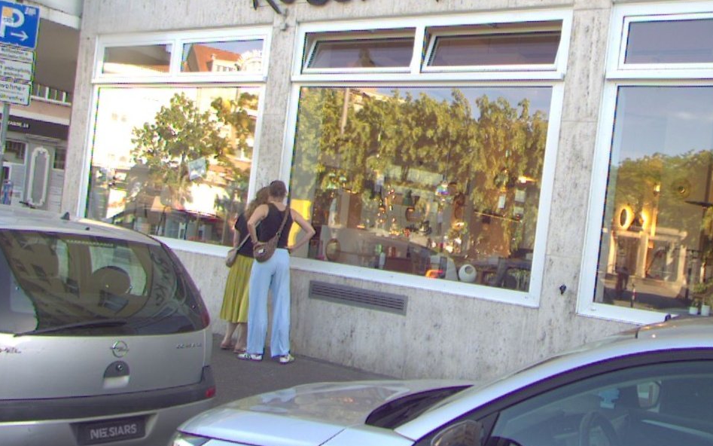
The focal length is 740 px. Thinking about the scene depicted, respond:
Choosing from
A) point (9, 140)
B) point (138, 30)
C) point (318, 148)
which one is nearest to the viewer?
point (318, 148)

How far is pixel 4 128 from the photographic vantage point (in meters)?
26.6

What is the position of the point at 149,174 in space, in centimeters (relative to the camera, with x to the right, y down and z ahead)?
(-283, -64, 1080)

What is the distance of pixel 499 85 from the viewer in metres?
6.89

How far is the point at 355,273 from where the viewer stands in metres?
7.71

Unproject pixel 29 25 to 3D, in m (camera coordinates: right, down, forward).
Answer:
(-3.28, -1.91, 8.12)

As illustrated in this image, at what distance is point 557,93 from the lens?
21.3 feet

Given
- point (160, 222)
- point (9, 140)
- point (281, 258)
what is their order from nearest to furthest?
1. point (281, 258)
2. point (160, 222)
3. point (9, 140)

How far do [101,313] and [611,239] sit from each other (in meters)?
4.48

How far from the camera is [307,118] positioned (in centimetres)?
866

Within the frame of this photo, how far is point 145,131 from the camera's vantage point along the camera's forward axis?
37.5ft

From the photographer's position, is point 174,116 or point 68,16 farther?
point 174,116

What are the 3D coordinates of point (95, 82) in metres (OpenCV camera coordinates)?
(-3.44, -1.79, 10.50)

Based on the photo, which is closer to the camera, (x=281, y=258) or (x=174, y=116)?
(x=281, y=258)

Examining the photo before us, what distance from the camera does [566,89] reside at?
6421mm

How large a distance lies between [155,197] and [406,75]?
14.7 feet

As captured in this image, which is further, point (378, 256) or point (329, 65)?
point (329, 65)

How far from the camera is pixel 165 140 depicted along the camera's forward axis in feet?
38.4

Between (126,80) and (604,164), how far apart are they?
657 centimetres

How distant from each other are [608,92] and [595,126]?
0.31 metres

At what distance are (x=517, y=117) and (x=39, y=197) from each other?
780 inches

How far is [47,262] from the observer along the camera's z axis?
3.76 m

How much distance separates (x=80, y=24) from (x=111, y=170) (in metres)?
2.10
